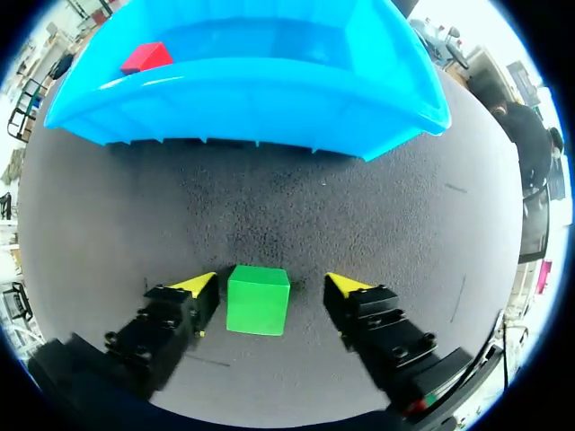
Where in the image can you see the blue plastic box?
(251, 100)

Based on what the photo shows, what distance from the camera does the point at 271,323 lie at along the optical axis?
3.19 inches

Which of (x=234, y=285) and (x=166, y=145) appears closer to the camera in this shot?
(x=234, y=285)

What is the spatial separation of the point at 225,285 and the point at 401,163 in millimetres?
148

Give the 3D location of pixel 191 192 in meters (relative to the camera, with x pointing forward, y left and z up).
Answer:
(0.112, 0.054, 0.011)

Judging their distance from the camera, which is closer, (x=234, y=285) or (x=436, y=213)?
(x=234, y=285)

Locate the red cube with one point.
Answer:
(146, 58)

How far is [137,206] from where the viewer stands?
0.363 ft

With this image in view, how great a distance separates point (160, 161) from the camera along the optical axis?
0.367 feet

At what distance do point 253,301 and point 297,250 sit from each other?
1.65 inches

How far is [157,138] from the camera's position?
10.5 centimetres

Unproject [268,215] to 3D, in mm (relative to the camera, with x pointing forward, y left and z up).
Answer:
(112, 5, -3)

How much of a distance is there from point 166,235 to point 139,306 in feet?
0.229

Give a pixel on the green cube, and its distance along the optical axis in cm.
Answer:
(258, 300), 8.1 cm

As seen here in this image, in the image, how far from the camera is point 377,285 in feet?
0.369

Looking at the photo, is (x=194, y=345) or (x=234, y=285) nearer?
(x=194, y=345)

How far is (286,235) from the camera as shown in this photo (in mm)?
111

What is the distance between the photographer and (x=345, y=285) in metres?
0.085

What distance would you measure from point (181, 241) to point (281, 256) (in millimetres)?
65

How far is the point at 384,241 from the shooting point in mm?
114
